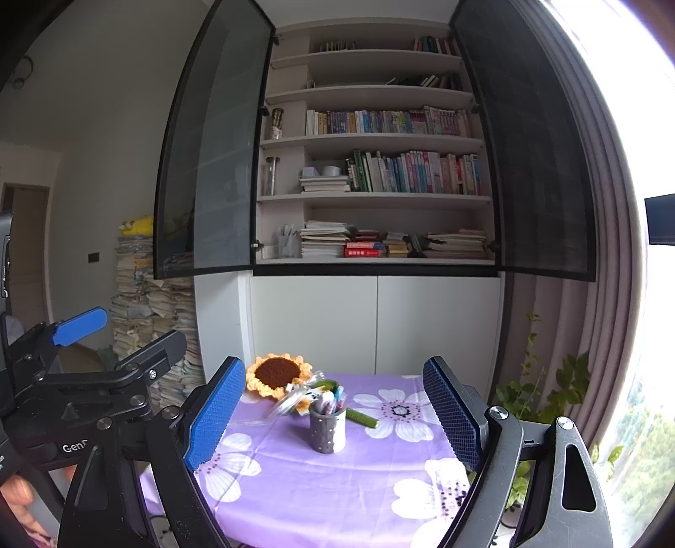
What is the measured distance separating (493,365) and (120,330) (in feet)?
6.833

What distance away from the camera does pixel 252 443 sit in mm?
451

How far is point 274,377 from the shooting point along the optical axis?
656 millimetres

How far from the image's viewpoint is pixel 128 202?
4.570 ft

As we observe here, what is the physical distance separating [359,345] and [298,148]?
0.886m

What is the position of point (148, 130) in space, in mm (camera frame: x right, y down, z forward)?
(-1468, -1235, 1358)

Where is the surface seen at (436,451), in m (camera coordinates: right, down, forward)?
(0.200, 0.324, 0.414)

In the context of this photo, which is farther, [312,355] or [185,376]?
[185,376]

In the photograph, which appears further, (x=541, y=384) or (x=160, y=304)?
(x=160, y=304)

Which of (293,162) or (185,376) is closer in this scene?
(293,162)

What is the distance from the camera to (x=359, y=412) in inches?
21.82

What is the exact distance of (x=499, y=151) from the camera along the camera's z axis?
81.1 centimetres

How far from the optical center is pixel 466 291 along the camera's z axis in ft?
3.031

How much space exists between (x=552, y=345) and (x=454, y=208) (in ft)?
2.556

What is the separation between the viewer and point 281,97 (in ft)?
3.168

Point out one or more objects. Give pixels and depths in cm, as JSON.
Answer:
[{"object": "grey dotted pen cup", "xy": [328, 430], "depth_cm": 42.8}, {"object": "green stem", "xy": [361, 417], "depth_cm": 53.7}, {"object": "crocheted sunflower", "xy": [278, 373], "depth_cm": 66.6}, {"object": "purple flowered cloth", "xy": [321, 484], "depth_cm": 34.9}]

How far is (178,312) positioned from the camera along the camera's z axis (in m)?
1.124

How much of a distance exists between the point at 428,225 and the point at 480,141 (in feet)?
1.645
